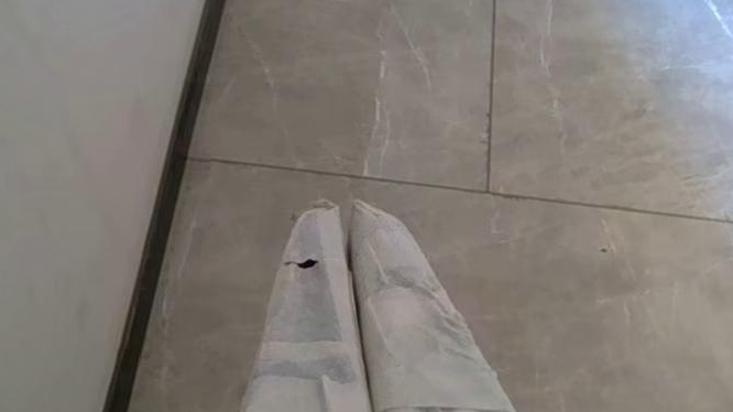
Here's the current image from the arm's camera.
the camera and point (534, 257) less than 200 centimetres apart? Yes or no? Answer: Yes
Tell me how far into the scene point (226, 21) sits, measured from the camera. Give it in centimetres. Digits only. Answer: 96.2
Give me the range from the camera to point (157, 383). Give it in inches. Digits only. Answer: 28.2
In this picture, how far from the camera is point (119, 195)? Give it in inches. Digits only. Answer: 25.6
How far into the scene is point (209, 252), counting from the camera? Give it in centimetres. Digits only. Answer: 79.6
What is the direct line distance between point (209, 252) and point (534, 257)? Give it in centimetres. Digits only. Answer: 36.1
